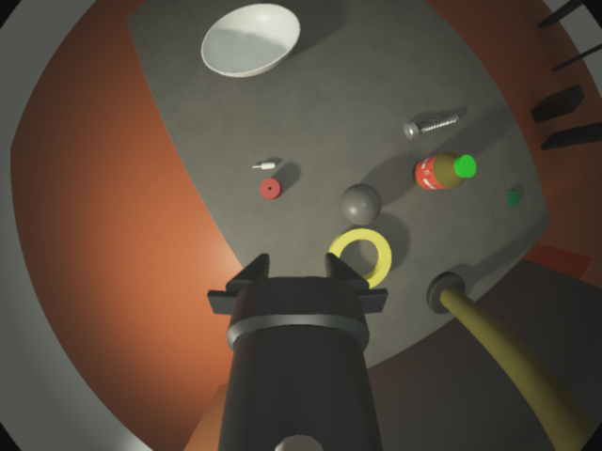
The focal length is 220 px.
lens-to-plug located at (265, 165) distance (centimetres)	37.6
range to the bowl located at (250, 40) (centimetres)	35.3
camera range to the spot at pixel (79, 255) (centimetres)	131.3
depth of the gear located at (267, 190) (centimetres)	36.8
